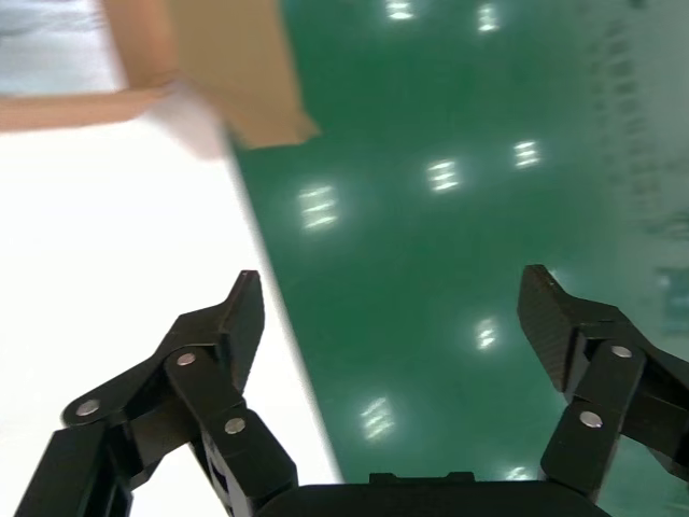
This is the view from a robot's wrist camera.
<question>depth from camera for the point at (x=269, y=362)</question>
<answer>The point at (x=269, y=362) sits 37.5 cm from the camera.</answer>
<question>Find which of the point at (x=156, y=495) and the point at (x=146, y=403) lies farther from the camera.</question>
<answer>When the point at (x=156, y=495) and the point at (x=146, y=403) are compared by camera distance, the farther is the point at (x=156, y=495).</answer>
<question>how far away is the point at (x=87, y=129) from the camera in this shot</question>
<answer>The z-distance from the camera to the point at (x=87, y=129) is 29.8 cm.</answer>
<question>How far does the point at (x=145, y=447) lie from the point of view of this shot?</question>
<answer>Along the camera's viewing axis, the point at (x=145, y=447) is 10.1 cm out.</answer>
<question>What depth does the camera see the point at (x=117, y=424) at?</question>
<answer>In this image, the depth of the point at (x=117, y=424) is roughly 9.3 cm.</answer>
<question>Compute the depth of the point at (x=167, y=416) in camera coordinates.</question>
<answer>Looking through the camera, the point at (x=167, y=416) is about 10.3 cm away.</answer>
